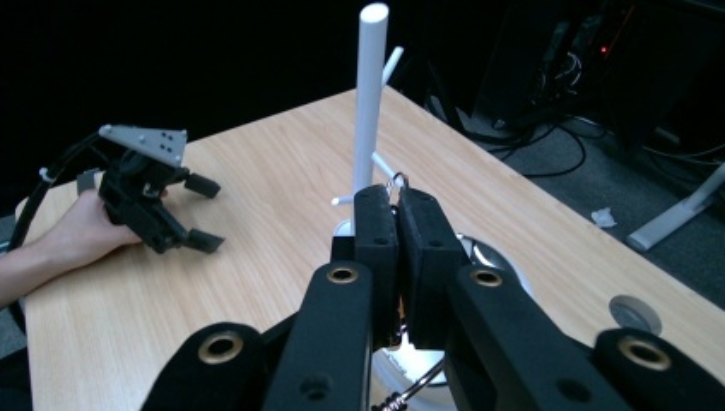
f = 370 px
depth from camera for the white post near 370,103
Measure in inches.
Looks like 11.7 in.

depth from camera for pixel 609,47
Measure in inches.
Looks like 64.7 in.

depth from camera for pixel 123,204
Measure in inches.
Looks like 14.1 in.

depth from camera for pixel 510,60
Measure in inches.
Looks like 56.4 in.

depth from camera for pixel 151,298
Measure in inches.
Looks like 15.1 in.

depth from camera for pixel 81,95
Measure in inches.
Looks like 31.4 in.

